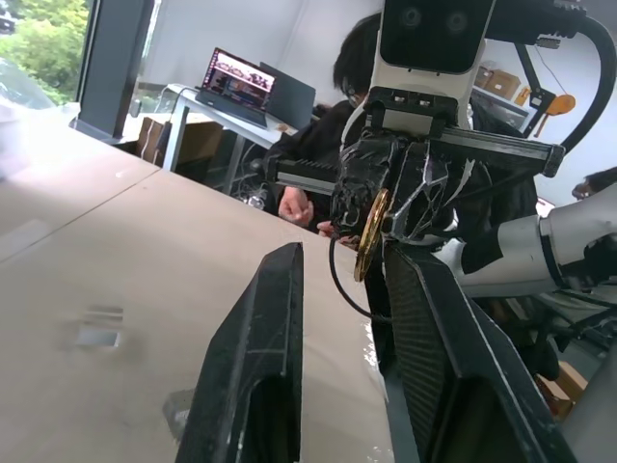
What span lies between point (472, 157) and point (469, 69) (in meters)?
0.03

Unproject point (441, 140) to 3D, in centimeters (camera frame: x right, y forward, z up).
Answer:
(5.4, 15.8, 3.8)

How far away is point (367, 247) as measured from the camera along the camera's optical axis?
10.1cm

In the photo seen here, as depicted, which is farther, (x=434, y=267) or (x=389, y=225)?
(x=389, y=225)

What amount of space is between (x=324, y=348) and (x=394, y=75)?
0.32 m

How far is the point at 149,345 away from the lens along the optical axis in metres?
0.31

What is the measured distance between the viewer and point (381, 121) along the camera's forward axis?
162mm

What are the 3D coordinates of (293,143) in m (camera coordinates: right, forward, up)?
(-0.045, 1.023, 0.238)

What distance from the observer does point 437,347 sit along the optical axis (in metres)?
0.06

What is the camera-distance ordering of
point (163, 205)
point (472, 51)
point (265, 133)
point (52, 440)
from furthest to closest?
point (265, 133), point (163, 205), point (52, 440), point (472, 51)

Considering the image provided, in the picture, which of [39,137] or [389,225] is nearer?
[389,225]

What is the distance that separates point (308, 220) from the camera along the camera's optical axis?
2.711 ft

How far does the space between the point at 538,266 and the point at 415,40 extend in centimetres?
22.4

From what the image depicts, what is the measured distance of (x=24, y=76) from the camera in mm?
407

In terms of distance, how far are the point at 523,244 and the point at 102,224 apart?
43.0 cm

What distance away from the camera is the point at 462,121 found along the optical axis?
0.16m

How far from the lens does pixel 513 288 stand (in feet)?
1.03

